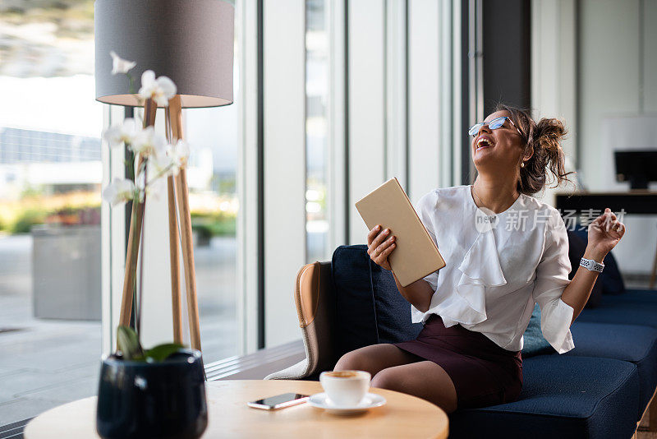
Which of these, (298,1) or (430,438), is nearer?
(430,438)

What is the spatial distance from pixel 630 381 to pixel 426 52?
2901 mm

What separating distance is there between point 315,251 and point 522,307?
5.68 feet

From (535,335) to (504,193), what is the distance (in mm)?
878

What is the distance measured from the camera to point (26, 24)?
2035 millimetres

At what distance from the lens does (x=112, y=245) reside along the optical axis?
2.31 metres

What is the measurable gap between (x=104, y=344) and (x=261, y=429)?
4.21ft

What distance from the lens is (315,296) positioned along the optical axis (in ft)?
7.01

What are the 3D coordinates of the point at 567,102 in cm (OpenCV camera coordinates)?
(293, -144, 854)

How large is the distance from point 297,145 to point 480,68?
7.44ft

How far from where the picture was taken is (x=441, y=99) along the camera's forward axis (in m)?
4.82

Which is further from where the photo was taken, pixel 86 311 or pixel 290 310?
pixel 290 310

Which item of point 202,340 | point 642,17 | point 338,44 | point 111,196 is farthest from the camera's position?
point 642,17

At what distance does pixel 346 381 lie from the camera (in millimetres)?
1249

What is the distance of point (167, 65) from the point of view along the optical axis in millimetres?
1658

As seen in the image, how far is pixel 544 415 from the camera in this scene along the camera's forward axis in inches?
69.3

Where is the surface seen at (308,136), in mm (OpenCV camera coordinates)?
(-100, -410, 3451)

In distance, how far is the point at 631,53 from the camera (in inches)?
335

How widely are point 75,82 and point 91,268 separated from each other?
0.61 metres

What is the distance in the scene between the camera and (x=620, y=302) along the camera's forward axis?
3881 mm

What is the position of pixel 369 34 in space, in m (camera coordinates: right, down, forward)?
(0.23, -1.06, 3.97)

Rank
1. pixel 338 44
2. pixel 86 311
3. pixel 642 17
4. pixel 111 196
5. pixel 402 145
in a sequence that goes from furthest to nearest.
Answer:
pixel 642 17, pixel 402 145, pixel 338 44, pixel 86 311, pixel 111 196

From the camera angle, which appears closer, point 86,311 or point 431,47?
point 86,311
